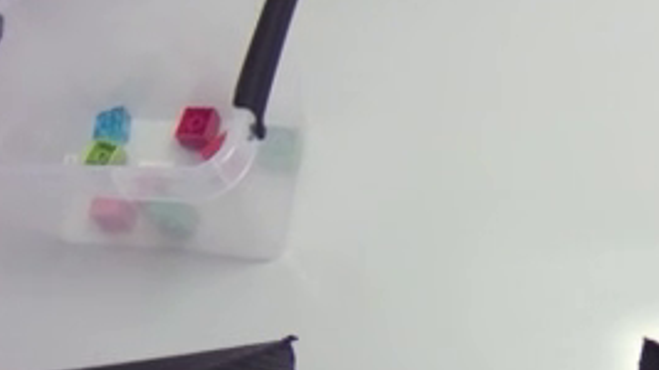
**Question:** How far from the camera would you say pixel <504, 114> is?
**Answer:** 46.9 centimeters.

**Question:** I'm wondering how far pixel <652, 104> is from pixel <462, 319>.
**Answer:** 26.9 centimeters.

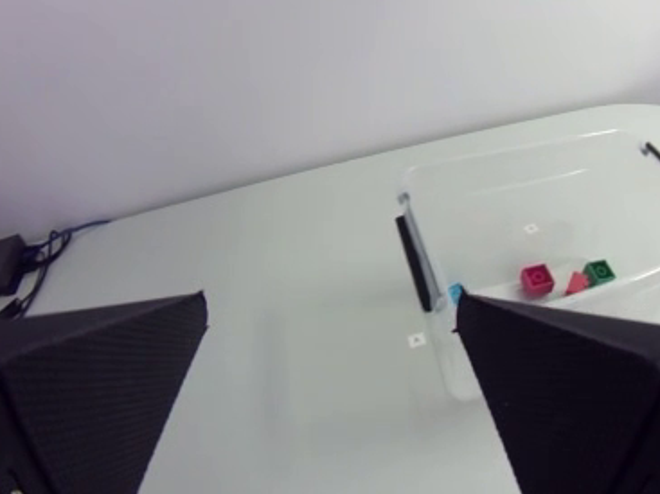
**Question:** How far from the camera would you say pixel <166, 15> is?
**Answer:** 48.4 centimeters.

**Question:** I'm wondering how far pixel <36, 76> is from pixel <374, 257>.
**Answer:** 60.5 centimeters.

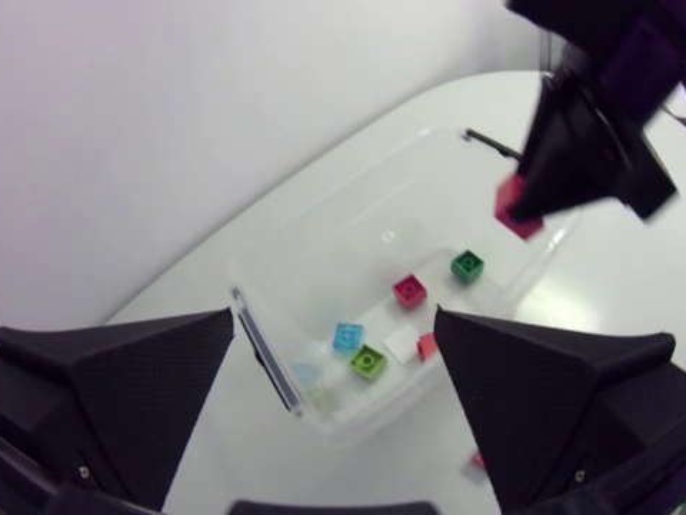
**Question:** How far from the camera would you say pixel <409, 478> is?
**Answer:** 27.8 centimeters.

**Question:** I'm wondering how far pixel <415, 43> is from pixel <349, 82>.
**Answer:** 22.5 centimeters.

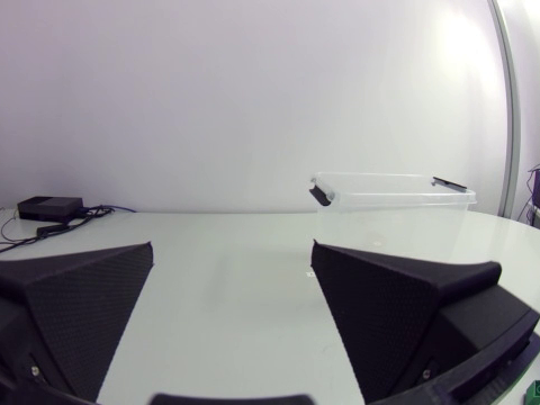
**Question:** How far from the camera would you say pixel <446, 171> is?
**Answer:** 89.8 centimeters.

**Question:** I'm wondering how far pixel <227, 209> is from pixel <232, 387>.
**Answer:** 62.6 centimeters.

